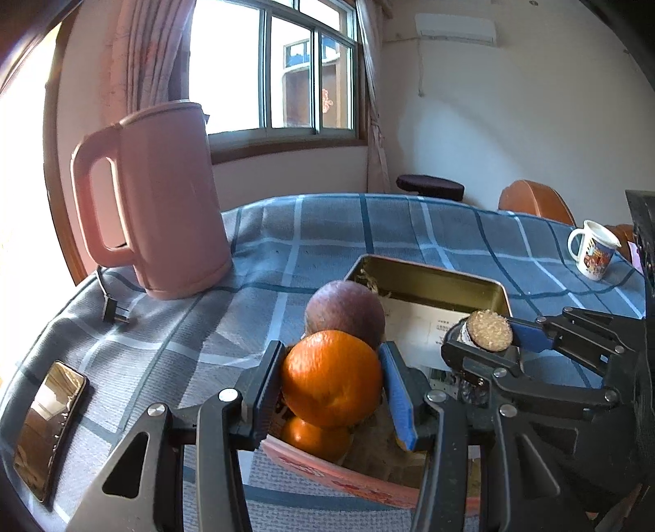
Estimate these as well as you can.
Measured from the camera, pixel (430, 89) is 70.5in away.
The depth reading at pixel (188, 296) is 10.6in.
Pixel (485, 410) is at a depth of 2.7in.
